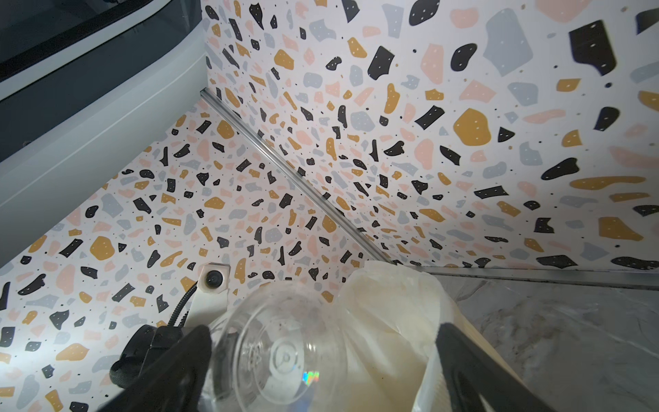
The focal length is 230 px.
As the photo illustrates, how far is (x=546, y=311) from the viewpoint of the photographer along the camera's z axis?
422 mm

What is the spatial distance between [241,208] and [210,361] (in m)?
0.681

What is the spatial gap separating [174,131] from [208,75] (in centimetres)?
21.4

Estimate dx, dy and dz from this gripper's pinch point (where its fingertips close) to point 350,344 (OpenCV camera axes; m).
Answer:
(0.044, 0.173, 0.301)

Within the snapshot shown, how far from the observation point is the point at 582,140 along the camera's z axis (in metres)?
0.307

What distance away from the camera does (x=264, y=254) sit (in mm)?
814

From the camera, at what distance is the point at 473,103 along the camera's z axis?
1.168 ft

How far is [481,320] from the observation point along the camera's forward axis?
1.656 feet

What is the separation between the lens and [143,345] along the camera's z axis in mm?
291

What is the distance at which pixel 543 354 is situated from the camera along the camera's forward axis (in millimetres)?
387

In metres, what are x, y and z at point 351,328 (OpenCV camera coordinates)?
(0.046, 0.197, 0.394)

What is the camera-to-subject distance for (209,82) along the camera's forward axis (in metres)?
0.789

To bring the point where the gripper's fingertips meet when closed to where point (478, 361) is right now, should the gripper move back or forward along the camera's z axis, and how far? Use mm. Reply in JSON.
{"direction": "back", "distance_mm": 23}

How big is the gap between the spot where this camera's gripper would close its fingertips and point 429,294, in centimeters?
23.2

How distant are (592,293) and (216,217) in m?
0.919

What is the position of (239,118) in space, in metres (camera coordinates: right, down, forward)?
(-0.309, -0.291, 0.841)

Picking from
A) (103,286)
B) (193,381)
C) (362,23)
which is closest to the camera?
(193,381)

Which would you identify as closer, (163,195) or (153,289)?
(153,289)

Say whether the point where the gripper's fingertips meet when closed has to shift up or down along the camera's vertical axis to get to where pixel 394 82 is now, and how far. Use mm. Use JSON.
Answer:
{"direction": "up", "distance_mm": 253}

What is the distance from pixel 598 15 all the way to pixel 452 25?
0.449 ft

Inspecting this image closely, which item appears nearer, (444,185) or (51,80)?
(444,185)

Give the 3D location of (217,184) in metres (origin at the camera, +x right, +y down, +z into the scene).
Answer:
(-0.373, -0.065, 0.807)

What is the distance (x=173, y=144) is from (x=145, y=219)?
0.246 m

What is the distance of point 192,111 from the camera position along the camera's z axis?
2.676 feet

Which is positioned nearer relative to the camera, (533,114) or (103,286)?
(533,114)

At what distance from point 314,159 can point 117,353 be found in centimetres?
75.4

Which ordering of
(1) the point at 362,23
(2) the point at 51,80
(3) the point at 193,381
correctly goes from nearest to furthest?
(3) the point at 193,381, (1) the point at 362,23, (2) the point at 51,80
